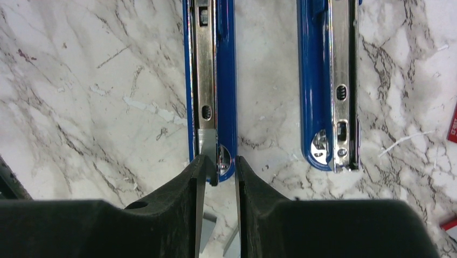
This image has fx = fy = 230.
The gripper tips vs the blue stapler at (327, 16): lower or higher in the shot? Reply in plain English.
In the shot, the gripper tips appear lower than the blue stapler at (327, 16).
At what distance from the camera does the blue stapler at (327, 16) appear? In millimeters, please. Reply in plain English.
The camera is 127 mm from the blue stapler at (327, 16).
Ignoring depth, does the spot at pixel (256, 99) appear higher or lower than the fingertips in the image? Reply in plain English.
In the image, the spot at pixel (256, 99) appears higher than the fingertips.
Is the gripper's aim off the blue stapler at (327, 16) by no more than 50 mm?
No.
